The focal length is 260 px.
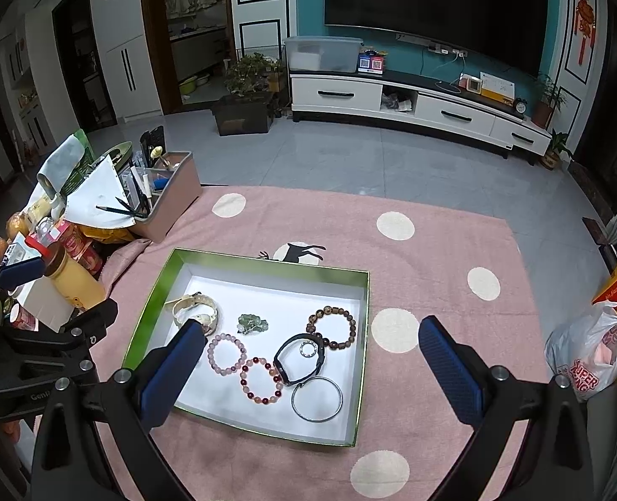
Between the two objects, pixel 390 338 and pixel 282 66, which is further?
pixel 282 66

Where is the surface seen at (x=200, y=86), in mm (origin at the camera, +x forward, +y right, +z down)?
(2652, -1409, -2106)

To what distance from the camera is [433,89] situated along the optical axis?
128.6 centimetres

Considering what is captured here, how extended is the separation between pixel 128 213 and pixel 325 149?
49.91 inches

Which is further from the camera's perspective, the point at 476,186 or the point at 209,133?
the point at 209,133

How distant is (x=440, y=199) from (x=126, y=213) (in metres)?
1.287

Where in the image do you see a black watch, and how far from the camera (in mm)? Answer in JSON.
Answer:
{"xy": [300, 357], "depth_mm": 316}

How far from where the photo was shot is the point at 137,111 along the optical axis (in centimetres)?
205.3

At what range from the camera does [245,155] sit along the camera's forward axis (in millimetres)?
1433

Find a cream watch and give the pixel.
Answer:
(197, 309)

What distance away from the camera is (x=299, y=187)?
1.230 meters

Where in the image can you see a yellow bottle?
(72,277)

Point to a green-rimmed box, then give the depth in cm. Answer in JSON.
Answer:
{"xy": [156, 292], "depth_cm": 30.6}

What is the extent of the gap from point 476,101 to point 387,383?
1807mm

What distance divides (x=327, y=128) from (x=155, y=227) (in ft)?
4.938

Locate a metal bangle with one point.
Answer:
[317, 399]

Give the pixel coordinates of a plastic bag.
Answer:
(591, 360)

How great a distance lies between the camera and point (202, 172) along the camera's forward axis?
1.350 m

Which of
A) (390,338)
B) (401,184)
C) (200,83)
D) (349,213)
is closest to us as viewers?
(390,338)

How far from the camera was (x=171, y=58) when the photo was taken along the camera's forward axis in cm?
178.3

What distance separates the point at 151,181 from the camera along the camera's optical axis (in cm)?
43.4

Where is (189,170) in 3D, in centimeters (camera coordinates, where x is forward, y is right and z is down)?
(47.0, -24.2, -16.2)

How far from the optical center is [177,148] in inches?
62.08
